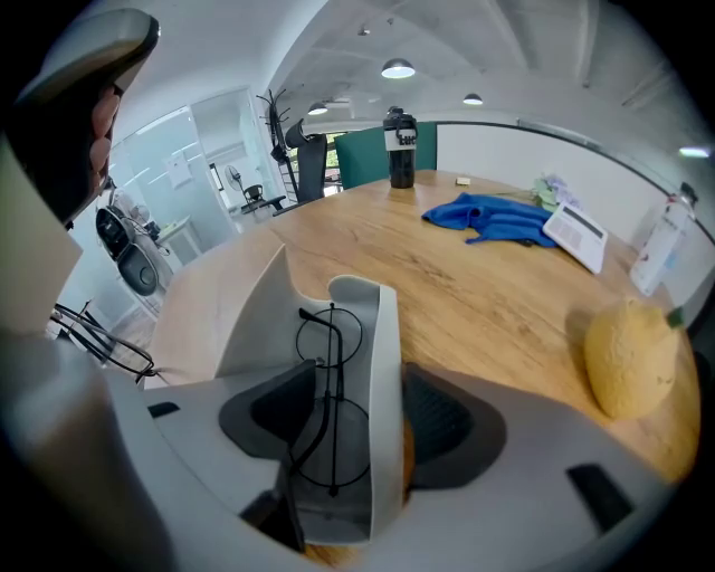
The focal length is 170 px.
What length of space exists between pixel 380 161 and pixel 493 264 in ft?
3.057

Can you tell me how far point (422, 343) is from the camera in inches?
4.67

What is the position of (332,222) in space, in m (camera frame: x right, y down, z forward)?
(-0.048, -0.112, 0.307)

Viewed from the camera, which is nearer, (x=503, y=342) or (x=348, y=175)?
(x=503, y=342)

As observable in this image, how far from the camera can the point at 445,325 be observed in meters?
0.126

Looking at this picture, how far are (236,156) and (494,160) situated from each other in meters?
6.055

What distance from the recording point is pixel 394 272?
18.1cm

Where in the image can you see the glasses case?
(384, 335)

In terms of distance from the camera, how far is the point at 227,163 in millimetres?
3669

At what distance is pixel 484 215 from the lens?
0.686 ft

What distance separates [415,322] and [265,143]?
371.8 centimetres

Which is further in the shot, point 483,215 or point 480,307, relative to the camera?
point 483,215

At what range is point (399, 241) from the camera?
0.226 meters

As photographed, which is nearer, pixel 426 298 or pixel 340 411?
pixel 340 411

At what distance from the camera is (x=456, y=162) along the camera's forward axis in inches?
22.22

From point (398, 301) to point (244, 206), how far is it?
245.22 inches

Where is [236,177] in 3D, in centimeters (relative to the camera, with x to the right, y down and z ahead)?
(-351.9, -305.5, 381.5)

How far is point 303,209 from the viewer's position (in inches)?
16.07
